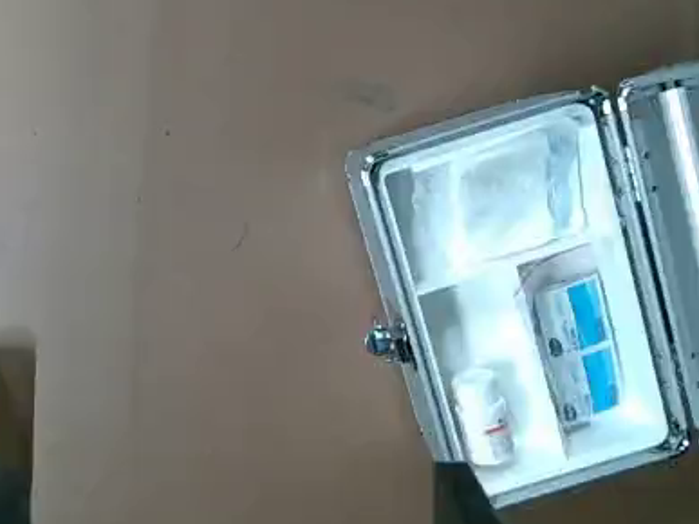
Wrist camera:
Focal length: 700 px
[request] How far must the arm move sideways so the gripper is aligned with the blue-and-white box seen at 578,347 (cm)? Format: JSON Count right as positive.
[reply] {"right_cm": 22}
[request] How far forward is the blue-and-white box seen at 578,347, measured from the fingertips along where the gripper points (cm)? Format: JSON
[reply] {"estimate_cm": 32}
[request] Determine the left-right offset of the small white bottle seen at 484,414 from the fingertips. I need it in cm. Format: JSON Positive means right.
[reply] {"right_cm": 15}
